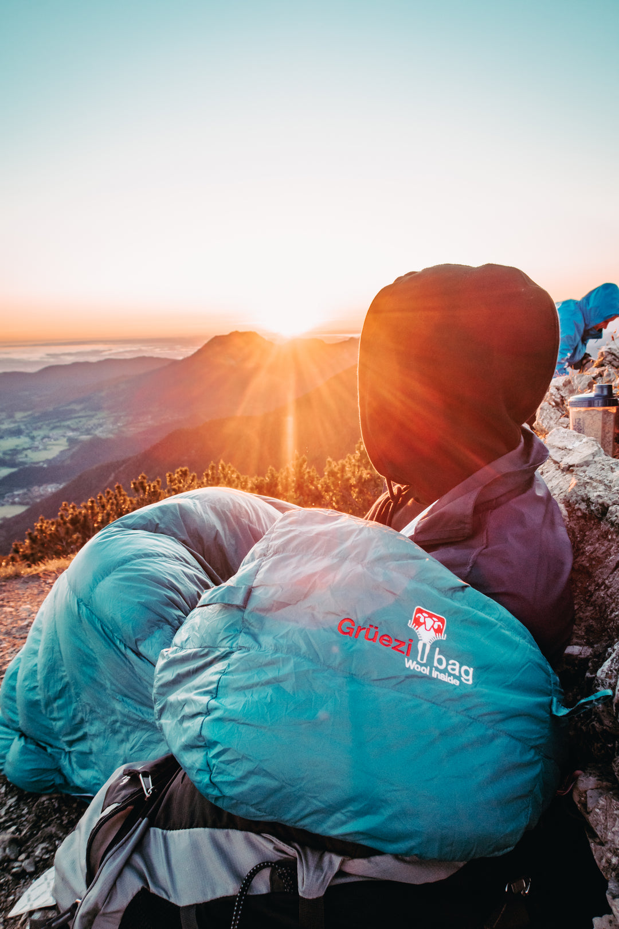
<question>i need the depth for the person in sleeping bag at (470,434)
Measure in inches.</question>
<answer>about 29.8 in</answer>
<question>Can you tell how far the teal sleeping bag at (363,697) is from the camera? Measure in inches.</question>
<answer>about 21.2 in</answer>
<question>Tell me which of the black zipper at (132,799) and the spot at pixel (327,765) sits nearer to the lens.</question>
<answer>the spot at pixel (327,765)</answer>
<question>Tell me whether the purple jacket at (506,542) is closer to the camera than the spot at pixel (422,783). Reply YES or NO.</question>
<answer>NO</answer>
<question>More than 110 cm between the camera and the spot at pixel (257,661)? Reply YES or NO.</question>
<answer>NO</answer>
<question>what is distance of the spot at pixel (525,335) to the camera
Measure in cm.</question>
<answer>about 71.5 cm</answer>
